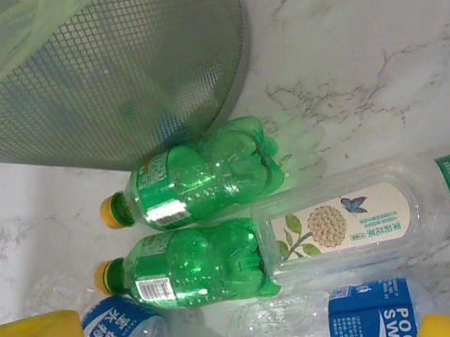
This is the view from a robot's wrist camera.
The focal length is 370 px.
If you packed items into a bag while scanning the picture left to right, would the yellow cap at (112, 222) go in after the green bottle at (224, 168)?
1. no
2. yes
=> 1. no
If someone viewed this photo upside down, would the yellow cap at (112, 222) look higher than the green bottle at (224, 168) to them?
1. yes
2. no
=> 1. yes
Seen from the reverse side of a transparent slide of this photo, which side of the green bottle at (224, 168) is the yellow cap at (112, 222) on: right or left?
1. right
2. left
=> 1. right
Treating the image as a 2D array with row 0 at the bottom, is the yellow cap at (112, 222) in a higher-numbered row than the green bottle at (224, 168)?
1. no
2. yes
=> 1. no
